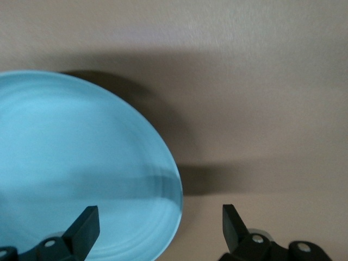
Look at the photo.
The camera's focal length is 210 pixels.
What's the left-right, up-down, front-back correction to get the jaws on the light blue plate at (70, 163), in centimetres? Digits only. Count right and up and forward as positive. (-7.9, 3.0, 2.1)
